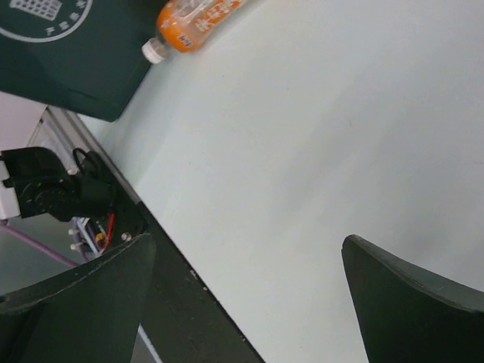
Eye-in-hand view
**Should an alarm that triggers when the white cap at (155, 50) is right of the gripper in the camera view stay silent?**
yes

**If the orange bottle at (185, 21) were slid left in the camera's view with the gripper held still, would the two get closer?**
no

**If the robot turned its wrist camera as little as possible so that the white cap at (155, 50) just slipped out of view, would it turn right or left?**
right

